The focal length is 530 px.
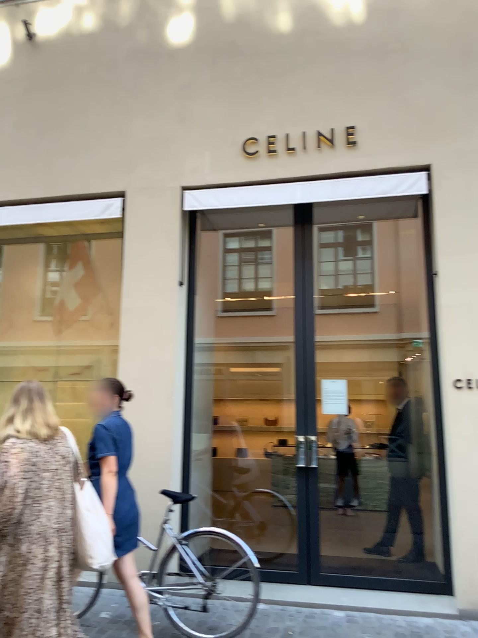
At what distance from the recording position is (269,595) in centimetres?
411

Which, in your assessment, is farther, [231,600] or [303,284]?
[303,284]

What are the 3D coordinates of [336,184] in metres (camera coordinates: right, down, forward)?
(0.84, -1.16, 4.62)

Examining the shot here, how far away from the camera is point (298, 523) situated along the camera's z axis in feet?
14.6

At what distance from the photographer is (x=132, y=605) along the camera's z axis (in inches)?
126

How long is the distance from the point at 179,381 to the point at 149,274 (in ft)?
3.37

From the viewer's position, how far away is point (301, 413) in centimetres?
464

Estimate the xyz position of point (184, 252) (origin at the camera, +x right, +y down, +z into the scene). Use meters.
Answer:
(-0.52, -0.61, 4.91)

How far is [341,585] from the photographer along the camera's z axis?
13.9 ft

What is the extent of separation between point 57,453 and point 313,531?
104 inches

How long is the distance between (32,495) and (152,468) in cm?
216

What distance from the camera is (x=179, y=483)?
451 centimetres

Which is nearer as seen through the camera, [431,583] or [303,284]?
[431,583]

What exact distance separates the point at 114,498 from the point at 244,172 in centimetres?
315

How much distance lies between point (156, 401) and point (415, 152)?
10.4 ft

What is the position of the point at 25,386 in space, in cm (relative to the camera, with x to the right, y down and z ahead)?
(-109, 35, 268)

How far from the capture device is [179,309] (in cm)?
477

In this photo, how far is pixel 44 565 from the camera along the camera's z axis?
245cm

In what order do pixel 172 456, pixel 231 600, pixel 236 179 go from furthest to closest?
pixel 236 179
pixel 172 456
pixel 231 600

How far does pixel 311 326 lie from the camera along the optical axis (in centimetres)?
480

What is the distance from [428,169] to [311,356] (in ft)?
6.19

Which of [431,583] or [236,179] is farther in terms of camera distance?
[236,179]

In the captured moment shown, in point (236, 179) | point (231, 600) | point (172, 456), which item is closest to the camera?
point (231, 600)
